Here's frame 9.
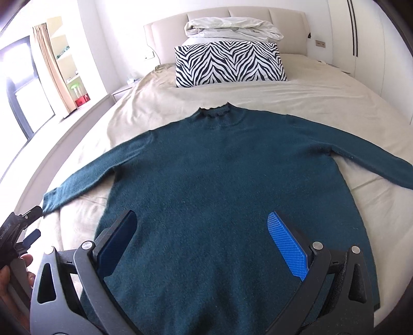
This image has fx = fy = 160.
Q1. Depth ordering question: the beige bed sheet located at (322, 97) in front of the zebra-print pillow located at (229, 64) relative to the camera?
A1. yes

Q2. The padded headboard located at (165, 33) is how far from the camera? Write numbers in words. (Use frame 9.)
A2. one hundred seventeen centimetres

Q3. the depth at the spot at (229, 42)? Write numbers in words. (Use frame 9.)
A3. sixty-one centimetres

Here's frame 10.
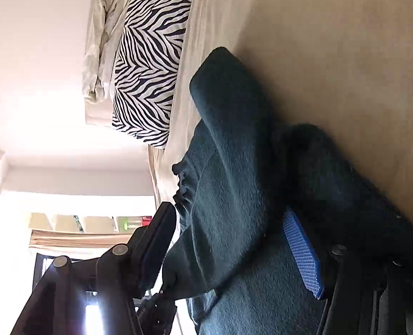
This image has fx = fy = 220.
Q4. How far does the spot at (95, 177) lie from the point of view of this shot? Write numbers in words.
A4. two hundred three centimetres

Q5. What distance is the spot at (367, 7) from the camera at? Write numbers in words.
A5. five centimetres

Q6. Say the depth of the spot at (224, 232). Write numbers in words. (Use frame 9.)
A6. twenty-one centimetres

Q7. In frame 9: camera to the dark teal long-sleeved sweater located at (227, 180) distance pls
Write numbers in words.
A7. twenty-seven centimetres

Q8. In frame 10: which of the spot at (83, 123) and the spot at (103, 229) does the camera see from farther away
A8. the spot at (103, 229)

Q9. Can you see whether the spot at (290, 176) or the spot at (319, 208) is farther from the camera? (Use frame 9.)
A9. the spot at (290, 176)

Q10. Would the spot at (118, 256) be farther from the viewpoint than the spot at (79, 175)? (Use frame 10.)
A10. no

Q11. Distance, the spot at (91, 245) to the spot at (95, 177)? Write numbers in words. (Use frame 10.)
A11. seventy-nine centimetres

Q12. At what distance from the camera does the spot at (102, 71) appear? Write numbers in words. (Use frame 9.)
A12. one hundred thirty-three centimetres

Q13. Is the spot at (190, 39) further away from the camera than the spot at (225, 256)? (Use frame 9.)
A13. yes

